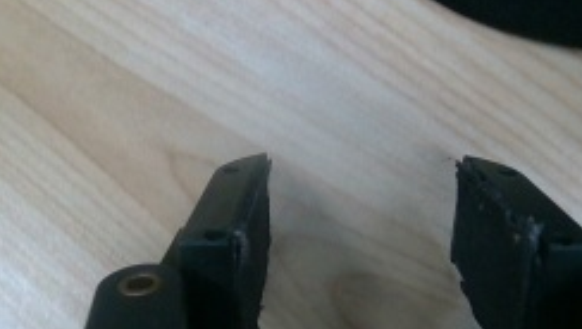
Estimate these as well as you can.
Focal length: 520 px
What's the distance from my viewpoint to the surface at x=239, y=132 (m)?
It's roughly 0.122 meters from the lens.

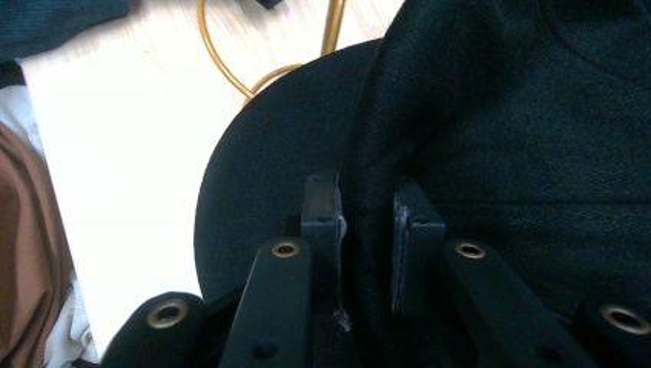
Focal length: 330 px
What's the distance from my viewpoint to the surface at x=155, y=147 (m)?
It's roughly 0.361 meters from the lens.

